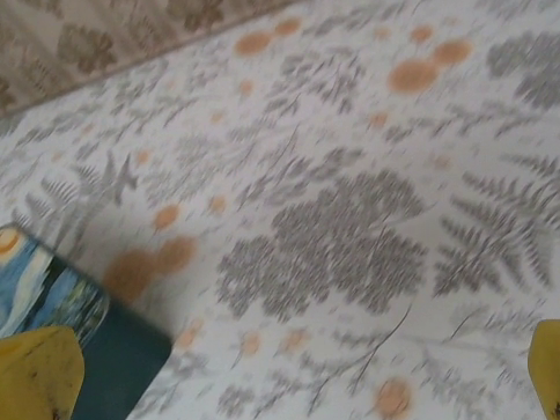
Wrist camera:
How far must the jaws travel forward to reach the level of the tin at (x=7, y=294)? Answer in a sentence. The gripper's remaining advance to be level with the tin at (x=7, y=294) is 144 mm.
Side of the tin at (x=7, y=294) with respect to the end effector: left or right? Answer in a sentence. Relative to my fingers, the tin at (x=7, y=294) is on my left.
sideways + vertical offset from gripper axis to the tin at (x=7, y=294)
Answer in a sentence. It's 175 mm left and 107 mm down in the gripper's frame.
